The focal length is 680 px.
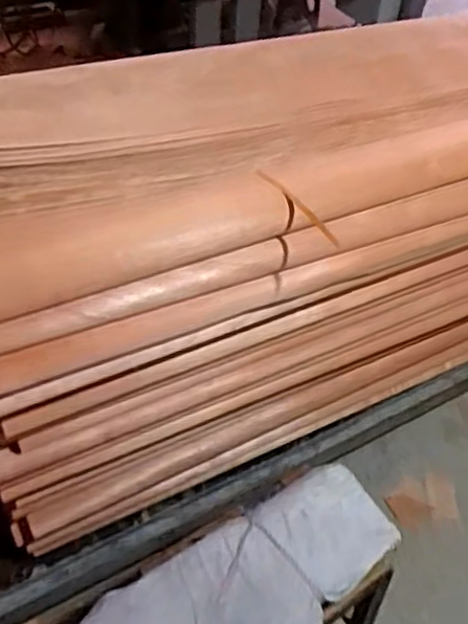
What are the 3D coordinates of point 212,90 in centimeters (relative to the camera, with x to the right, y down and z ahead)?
(-3.8, -40.5, 124.5)

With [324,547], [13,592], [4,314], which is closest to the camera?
[4,314]

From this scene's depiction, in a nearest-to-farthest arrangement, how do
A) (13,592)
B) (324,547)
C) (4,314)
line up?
(4,314), (324,547), (13,592)

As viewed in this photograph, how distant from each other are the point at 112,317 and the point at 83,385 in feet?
0.40

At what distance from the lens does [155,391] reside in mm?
1120

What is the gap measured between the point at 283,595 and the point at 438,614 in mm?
606

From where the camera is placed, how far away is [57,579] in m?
1.33

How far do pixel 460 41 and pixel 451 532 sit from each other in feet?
3.61

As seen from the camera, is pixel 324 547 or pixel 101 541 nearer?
pixel 324 547

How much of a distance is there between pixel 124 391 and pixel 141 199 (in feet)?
0.96

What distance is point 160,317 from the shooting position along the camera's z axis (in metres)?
0.98

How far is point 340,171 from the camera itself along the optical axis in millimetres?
1070

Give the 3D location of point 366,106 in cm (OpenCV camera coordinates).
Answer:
(24.6, -38.2, 122.8)

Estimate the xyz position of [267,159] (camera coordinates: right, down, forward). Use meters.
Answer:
(0.057, -0.255, 1.130)

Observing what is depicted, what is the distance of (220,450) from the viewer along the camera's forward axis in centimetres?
138.4

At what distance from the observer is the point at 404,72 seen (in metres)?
1.31

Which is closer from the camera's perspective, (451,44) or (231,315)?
(231,315)

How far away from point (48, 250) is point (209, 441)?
1.827 feet

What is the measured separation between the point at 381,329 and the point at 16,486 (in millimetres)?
700

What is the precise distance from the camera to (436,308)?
1387 mm

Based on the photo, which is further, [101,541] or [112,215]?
[101,541]

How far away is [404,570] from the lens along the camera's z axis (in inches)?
57.99

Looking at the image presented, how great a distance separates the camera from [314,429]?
1.50 metres
